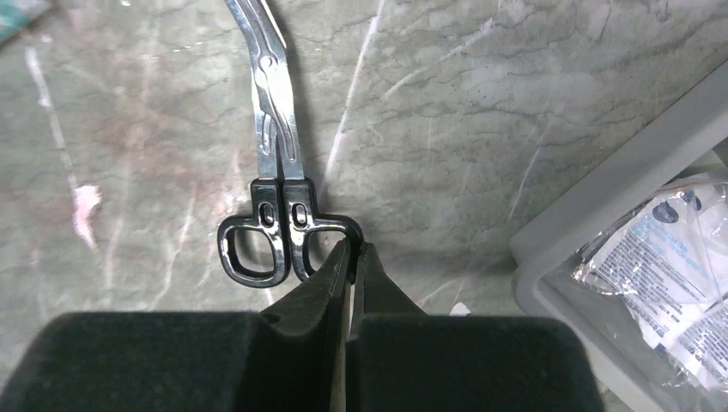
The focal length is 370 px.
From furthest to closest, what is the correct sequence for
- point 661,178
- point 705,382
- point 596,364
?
1. point 705,382
2. point 596,364
3. point 661,178

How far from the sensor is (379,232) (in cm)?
16.1

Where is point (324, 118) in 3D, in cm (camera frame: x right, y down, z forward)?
(-1.8, -3.4, 14.6)

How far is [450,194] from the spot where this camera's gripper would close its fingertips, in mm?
45

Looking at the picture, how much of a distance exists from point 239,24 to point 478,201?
0.113 metres

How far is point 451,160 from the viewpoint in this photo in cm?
14.8

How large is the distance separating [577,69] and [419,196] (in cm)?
7.4

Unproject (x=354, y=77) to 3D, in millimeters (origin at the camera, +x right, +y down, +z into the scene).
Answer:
(-6, -48, 140)

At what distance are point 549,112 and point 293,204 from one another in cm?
10.5

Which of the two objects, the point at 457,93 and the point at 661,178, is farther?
the point at 457,93

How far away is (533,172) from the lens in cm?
14.7

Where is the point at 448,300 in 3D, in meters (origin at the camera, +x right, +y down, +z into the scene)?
(0.036, 0.044, 0.170)

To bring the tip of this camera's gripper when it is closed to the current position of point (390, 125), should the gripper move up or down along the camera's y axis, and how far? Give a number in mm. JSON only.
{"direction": "up", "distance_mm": 49}

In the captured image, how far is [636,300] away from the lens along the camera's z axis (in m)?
0.145

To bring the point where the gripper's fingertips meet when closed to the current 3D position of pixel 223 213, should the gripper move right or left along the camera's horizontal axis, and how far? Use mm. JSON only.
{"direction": "left", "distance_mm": 59}

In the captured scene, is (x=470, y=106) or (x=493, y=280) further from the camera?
(x=493, y=280)

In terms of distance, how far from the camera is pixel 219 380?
3.0 centimetres

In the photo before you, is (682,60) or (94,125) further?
(94,125)

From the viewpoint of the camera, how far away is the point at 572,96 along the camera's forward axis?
5.36 inches

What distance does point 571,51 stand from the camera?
0.131 m

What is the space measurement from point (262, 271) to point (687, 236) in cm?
17.4

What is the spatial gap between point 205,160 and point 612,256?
0.550ft

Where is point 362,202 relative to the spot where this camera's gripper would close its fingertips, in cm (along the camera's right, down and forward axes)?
(0.2, -2.0, 0.7)

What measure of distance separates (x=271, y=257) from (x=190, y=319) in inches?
5.50

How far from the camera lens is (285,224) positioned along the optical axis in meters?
0.155

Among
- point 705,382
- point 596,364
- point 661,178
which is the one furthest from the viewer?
point 705,382

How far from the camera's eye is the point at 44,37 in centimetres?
14.2
